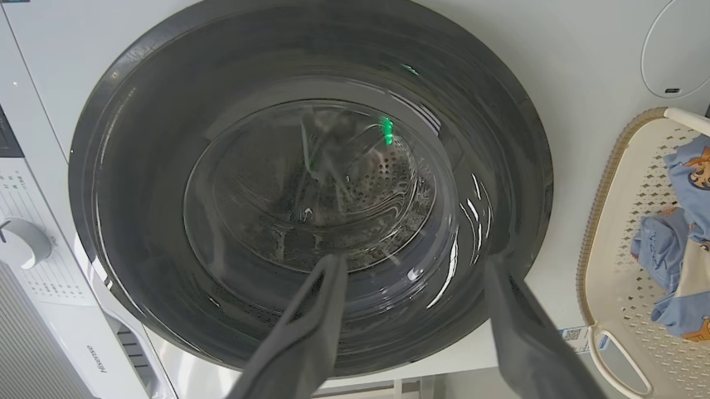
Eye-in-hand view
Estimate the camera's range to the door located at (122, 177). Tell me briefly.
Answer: Around 38.9 centimetres.
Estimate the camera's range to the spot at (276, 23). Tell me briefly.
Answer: Close to 31.9 centimetres.
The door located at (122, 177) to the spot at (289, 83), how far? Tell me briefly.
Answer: Close to 17.0 centimetres.
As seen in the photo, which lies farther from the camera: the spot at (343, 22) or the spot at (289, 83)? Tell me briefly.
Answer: Farther: the spot at (289, 83)
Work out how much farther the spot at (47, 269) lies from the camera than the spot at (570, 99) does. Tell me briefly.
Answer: 9.0 centimetres behind.
